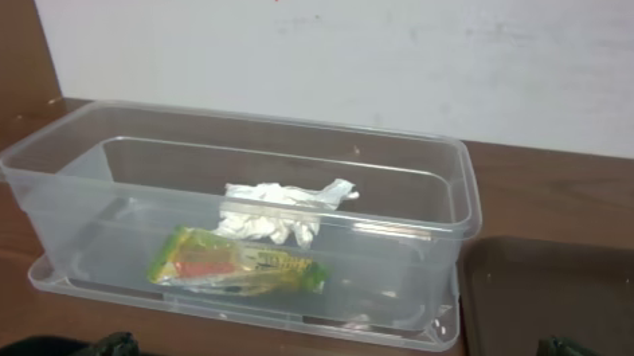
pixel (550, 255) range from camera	0.372 m
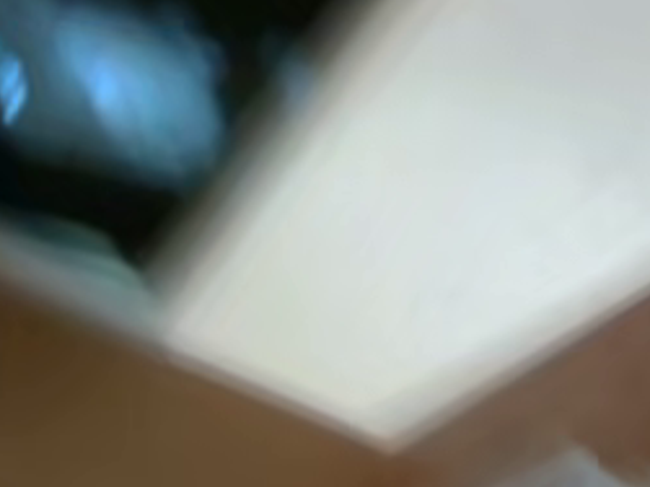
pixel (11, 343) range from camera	1.091 m
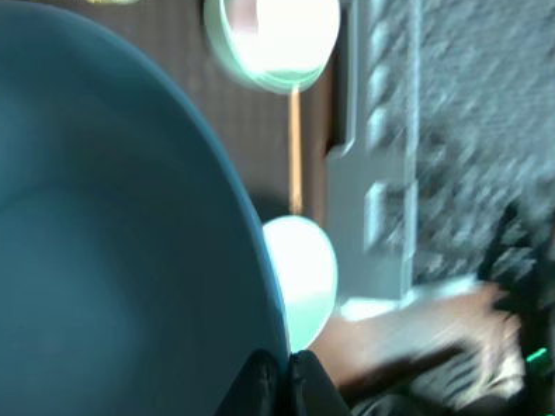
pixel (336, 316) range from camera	0.493 m
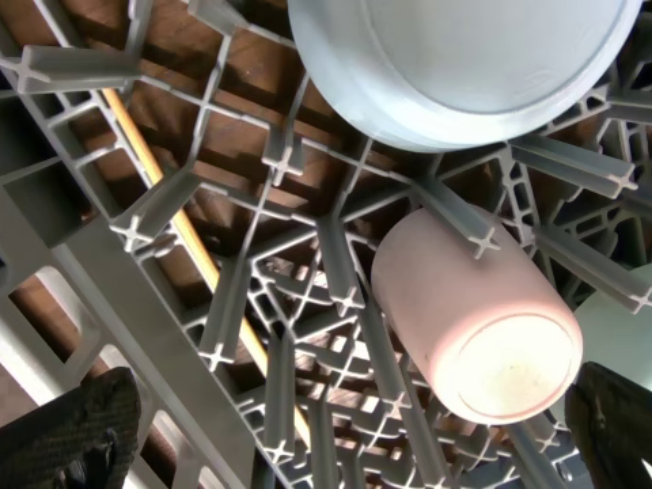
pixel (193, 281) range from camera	0.250 m
